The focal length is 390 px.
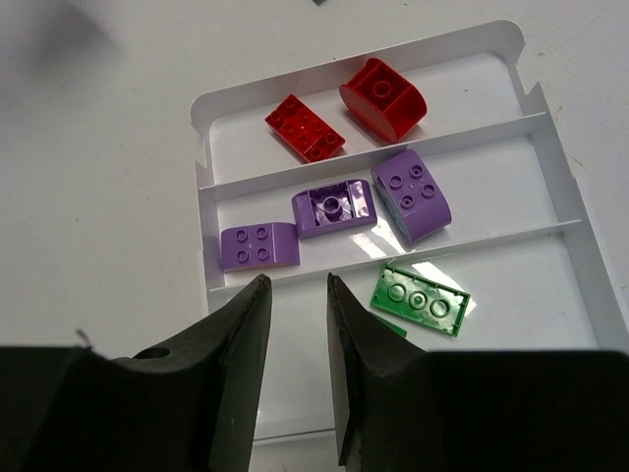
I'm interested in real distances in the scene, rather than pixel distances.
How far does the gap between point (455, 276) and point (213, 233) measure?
0.191 meters

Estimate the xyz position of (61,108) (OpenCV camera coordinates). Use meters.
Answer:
(-0.254, -0.133, 0.382)

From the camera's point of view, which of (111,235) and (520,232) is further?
(111,235)

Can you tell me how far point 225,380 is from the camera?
79 mm

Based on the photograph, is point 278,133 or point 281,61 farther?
point 281,61

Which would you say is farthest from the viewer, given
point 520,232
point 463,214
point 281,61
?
point 281,61

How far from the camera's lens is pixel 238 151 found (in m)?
0.337

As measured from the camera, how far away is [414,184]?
0.871ft

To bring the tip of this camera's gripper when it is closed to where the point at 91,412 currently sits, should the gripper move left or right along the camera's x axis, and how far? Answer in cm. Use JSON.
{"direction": "left", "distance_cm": 1.6}

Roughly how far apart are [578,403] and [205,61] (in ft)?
1.317

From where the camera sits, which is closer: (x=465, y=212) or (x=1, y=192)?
(x=465, y=212)

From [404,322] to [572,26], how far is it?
0.280m

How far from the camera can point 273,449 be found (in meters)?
0.286

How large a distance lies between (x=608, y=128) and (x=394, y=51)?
0.176m

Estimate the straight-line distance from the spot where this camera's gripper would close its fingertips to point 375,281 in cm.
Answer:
15.5

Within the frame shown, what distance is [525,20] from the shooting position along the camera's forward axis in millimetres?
322

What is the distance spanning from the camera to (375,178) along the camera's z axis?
0.286 meters

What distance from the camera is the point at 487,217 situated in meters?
0.291

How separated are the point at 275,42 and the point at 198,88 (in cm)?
8.4

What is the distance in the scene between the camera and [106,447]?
41 millimetres

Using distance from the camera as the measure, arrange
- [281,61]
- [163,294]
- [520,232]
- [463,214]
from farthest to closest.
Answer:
[281,61] > [163,294] > [463,214] > [520,232]

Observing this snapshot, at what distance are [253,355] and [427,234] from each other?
0.630ft

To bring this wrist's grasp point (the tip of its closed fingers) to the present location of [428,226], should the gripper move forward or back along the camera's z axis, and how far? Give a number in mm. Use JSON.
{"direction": "forward", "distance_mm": 119}

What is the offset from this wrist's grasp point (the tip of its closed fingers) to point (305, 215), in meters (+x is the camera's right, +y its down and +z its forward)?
(-0.001, -0.036, 0.145)

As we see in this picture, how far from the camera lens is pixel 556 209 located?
0.281 meters

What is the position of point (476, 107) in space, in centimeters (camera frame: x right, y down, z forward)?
(13.1, -10.9, 31.0)

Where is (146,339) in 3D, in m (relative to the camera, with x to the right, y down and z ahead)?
(-0.140, 0.082, 0.319)
